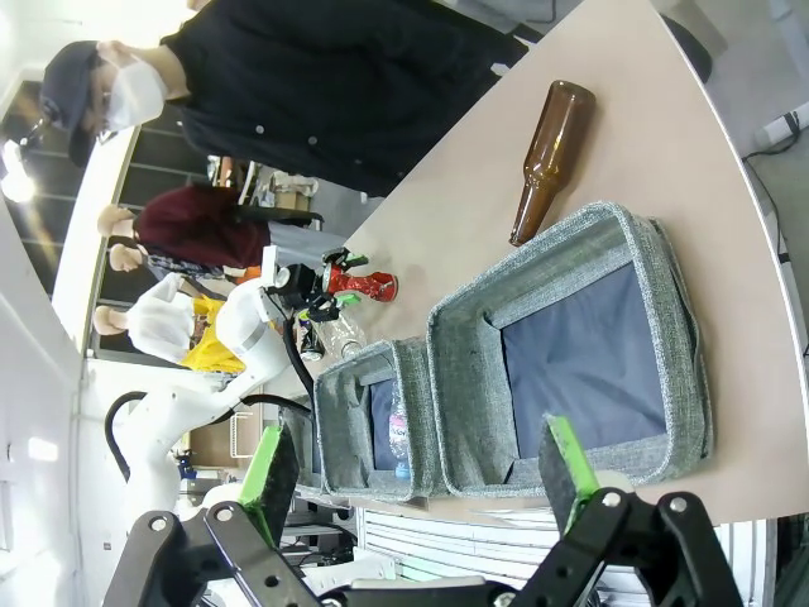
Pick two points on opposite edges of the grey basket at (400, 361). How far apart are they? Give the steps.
Actual size ≈ 22.7 cm
Edge pixels: (365, 349), (387, 500)
Size in pixels = √((387 - 365)² + (500 - 349)²) = 153 px
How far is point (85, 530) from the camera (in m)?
4.05
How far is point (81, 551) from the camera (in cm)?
389.3
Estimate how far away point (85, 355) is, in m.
4.90
